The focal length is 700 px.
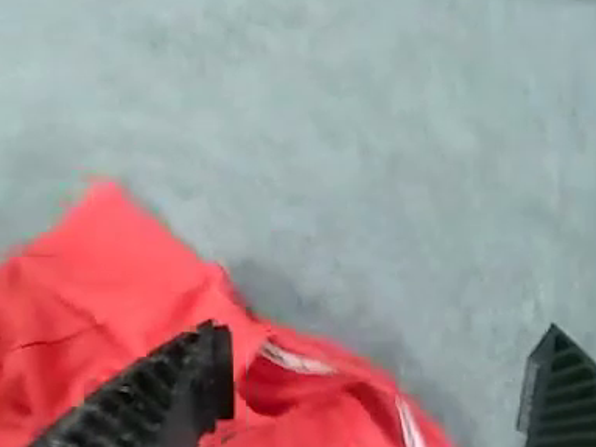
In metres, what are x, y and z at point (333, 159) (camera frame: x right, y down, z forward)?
(0.019, -0.035, 0.386)

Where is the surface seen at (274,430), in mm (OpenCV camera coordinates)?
(-11, 99, 338)

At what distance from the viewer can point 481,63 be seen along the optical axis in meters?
0.396

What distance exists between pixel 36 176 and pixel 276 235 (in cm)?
14.4

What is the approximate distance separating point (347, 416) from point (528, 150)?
0.548ft

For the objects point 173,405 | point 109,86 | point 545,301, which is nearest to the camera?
point 173,405

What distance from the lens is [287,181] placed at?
38.5 centimetres

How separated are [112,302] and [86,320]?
1.5cm

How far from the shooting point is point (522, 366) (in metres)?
0.345

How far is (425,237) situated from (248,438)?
0.442 ft

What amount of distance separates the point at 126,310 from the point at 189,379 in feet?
0.810

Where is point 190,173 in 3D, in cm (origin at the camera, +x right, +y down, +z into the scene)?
(-6.0, -2.8, 39.1)

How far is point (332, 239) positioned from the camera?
1.222 feet

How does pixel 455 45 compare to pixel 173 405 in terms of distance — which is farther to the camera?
pixel 455 45

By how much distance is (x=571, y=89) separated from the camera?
0.386 m

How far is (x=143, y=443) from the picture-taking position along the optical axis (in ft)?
0.320

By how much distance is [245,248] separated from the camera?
1.231ft

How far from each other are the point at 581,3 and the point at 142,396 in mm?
375

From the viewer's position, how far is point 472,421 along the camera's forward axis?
33.9 cm

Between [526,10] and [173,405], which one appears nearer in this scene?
[173,405]

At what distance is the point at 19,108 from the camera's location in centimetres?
41.4

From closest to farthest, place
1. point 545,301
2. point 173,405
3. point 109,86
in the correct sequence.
point 173,405 < point 545,301 < point 109,86

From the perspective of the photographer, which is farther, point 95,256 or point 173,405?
point 95,256
